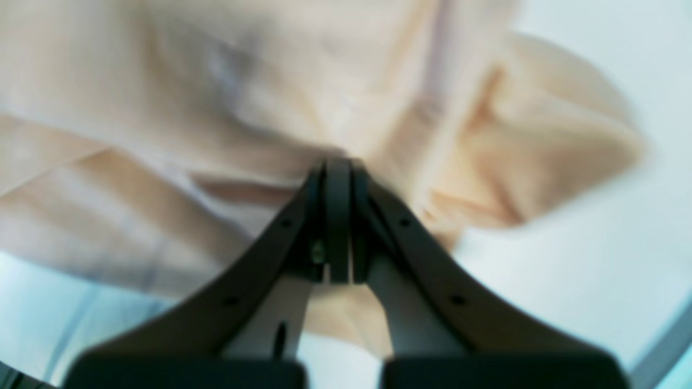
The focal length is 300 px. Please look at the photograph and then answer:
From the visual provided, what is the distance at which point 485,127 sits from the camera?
127mm

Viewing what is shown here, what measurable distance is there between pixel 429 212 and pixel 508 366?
0.338 feet

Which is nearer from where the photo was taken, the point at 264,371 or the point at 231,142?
the point at 264,371

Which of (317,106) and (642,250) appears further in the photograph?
(642,250)

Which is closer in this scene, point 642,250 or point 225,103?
point 225,103

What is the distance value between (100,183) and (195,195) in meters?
0.037

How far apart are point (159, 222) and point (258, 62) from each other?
8.0 cm

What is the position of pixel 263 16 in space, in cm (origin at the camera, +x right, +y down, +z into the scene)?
(-2.9, -6.3, 10.4)

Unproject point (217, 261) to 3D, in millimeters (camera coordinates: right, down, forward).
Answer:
(-60, 31, 137)

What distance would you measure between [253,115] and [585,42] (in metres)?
0.148

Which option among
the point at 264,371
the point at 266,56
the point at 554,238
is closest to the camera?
the point at 264,371

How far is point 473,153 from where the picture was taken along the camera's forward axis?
0.130 metres

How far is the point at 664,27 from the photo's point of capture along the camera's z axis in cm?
13.4

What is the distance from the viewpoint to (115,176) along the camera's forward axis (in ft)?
0.395

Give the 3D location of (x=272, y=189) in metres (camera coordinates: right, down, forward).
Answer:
(-0.031, -0.002, 0.123)

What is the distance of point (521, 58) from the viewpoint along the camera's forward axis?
0.120 m

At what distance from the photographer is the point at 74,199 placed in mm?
121

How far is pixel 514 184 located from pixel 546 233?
0.206ft

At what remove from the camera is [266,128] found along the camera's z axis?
116mm

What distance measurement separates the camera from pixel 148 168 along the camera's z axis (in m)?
0.120

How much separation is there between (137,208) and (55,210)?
0.032 metres

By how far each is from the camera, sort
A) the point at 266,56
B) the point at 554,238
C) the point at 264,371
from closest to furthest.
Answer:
the point at 264,371
the point at 266,56
the point at 554,238

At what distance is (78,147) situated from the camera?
115 millimetres
